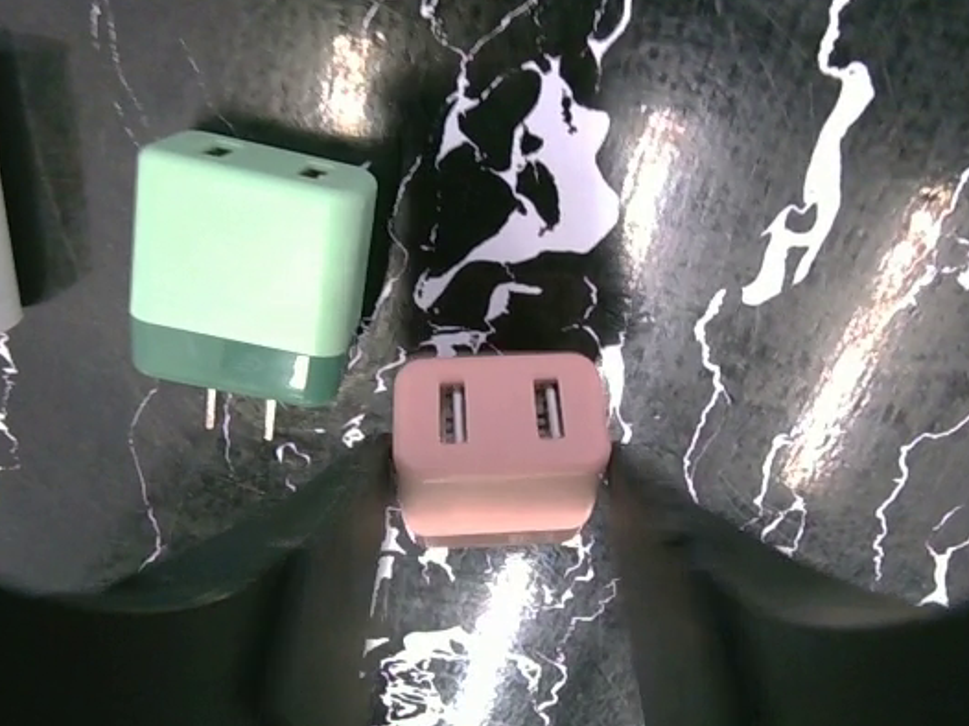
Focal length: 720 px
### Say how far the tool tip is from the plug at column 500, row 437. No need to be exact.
The straight-line distance between the gripper tips and the plug at column 500, row 437 is 20mm.

